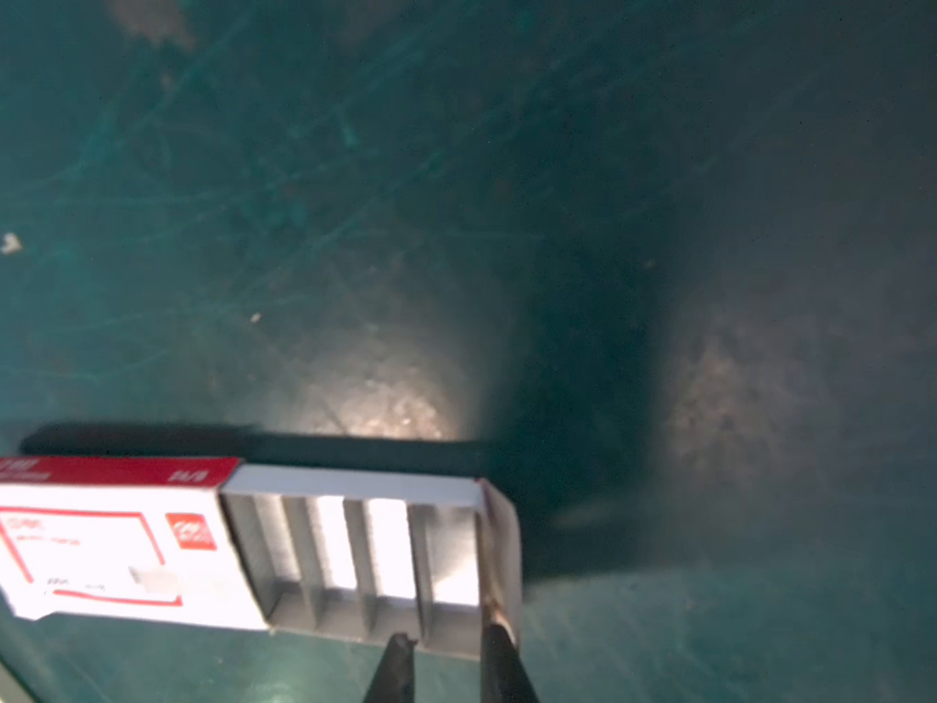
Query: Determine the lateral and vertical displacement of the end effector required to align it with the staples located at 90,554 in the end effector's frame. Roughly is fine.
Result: 3 in left and 0 in up, then it's aligned.
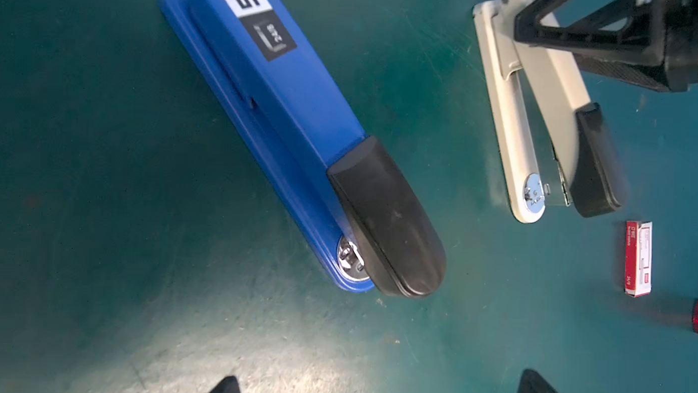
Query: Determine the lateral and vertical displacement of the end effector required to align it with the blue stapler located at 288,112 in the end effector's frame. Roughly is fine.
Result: 1 in left and 2 in up, then it's aligned.
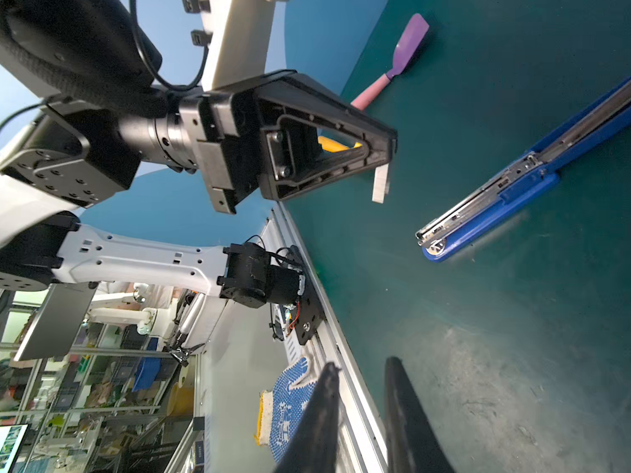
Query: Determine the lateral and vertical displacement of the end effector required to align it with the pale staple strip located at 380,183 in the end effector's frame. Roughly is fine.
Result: 1 in right and 1 in up, then it's aligned.
